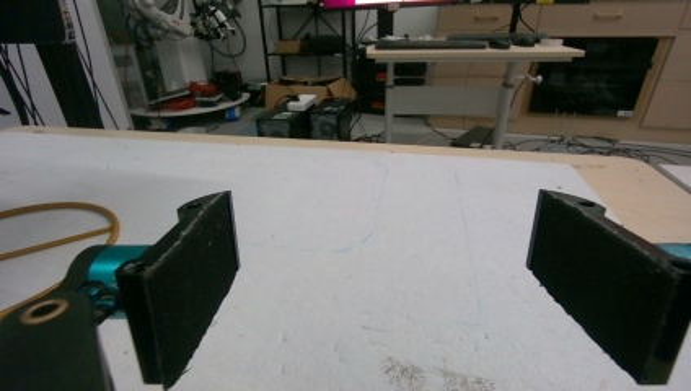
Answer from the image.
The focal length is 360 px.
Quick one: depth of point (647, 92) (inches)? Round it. Around 87 in
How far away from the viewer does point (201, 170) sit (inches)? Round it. Around 15 in
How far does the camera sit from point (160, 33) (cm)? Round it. Around 265 cm
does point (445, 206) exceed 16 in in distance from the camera No
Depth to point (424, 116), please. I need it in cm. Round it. Around 283 cm
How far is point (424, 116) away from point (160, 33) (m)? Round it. Around 2.12 m
